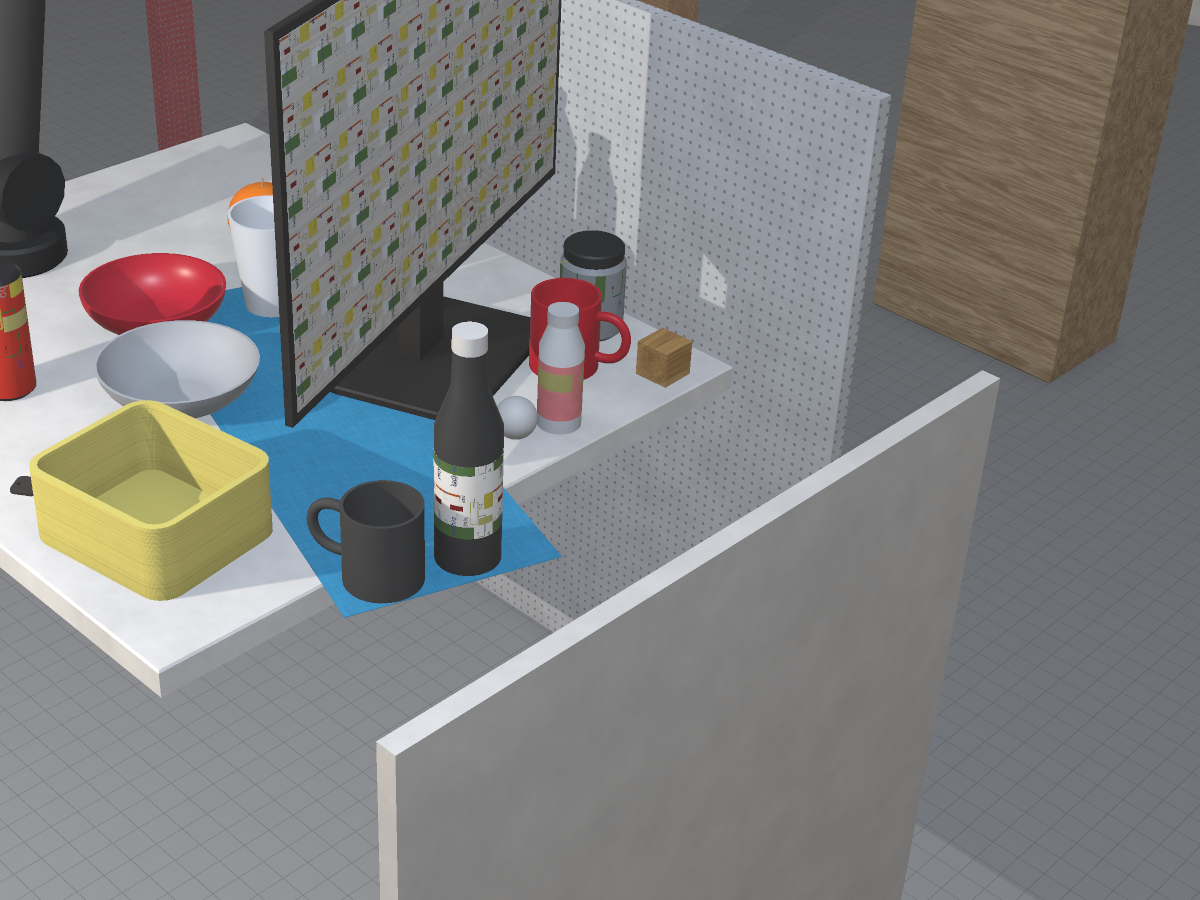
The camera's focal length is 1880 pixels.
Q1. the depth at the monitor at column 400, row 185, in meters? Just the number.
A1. 1.77

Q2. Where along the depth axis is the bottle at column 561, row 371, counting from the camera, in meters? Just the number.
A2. 1.81

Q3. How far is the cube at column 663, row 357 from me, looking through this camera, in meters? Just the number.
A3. 1.92

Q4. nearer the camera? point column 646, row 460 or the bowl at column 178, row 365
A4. bowl at column 178, row 365

